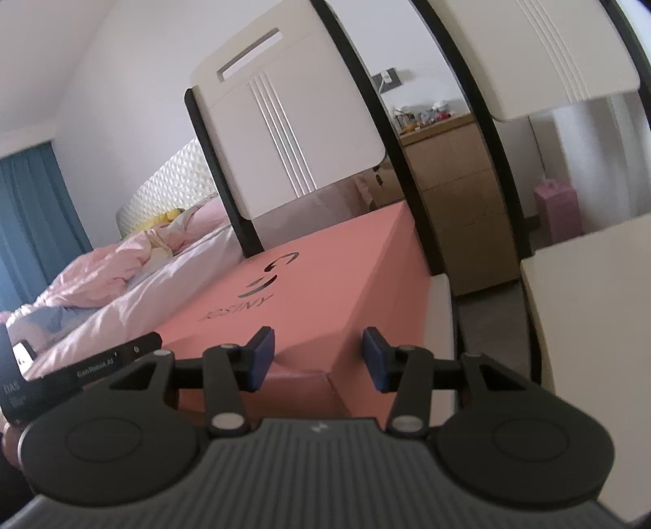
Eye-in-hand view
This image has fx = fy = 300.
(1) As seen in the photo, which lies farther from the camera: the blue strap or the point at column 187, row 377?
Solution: Blue strap not visible.
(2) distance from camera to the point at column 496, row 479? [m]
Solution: Roughly 0.035 metres.
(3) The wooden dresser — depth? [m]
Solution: Roughly 0.797 metres.
